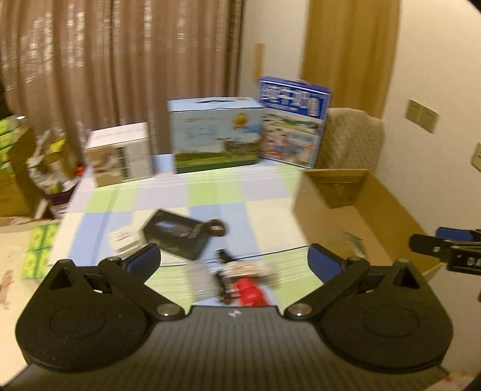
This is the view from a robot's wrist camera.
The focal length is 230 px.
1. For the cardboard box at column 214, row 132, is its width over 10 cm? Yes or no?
yes
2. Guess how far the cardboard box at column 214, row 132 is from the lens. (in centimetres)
63.0 cm
